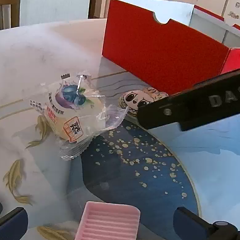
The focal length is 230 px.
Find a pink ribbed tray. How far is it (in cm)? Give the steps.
Position in the image: (107, 234)
Edges: (78, 227), (137, 235)
Apparent size = √((137 - 78)² + (235 - 227)²) = 60 px
True size ≈ 4.4 cm
Distance from the camera = focal length × true size / apparent size = 230 × 4.4 / 60 = 16.9 cm
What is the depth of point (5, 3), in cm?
80.3
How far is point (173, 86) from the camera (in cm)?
30.3
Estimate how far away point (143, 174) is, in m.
0.221
